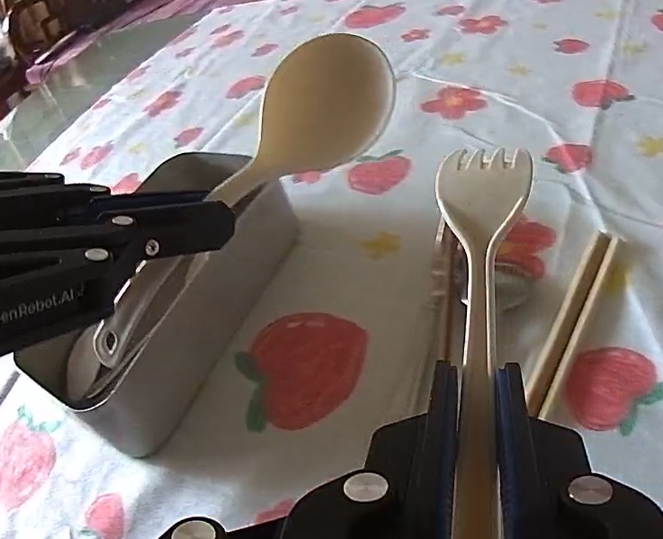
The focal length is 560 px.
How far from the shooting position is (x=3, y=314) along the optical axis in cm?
11.9

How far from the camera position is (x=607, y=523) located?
63mm

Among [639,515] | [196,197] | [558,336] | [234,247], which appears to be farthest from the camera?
[234,247]

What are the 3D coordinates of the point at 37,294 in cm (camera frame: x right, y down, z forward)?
(-7.6, 0.7, 12.7)

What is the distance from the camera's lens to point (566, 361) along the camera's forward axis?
10.10 inches

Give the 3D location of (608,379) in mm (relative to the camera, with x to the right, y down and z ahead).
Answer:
(133, 56, 244)

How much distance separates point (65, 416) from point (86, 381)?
32 mm

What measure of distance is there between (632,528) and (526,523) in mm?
15

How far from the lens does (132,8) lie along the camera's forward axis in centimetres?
169.5

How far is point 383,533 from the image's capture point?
7.4 centimetres

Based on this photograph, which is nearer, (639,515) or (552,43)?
(639,515)

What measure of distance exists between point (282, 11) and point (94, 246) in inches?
28.54

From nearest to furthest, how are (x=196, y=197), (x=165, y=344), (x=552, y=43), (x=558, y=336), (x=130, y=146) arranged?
(x=196, y=197) → (x=558, y=336) → (x=165, y=344) → (x=552, y=43) → (x=130, y=146)

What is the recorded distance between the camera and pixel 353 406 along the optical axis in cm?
28.5

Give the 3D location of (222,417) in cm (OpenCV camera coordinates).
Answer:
(-6.5, 8.3, 30.7)

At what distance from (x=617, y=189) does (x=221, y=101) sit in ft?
1.435

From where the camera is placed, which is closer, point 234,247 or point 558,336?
point 558,336

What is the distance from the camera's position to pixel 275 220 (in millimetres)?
363

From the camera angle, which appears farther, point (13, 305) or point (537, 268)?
point (537, 268)

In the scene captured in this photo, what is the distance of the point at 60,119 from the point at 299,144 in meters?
0.715

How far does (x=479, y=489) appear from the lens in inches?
4.06

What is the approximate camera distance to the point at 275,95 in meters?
0.225

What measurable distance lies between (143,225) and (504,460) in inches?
5.51
